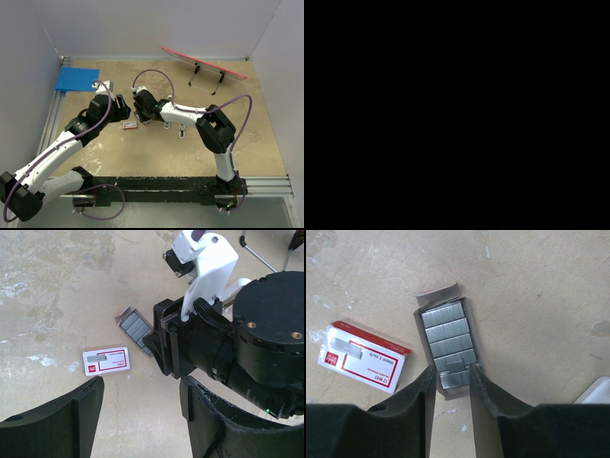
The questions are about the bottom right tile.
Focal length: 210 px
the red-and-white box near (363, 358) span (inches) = 3
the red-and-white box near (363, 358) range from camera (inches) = 7
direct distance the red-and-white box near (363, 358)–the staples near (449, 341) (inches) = 3
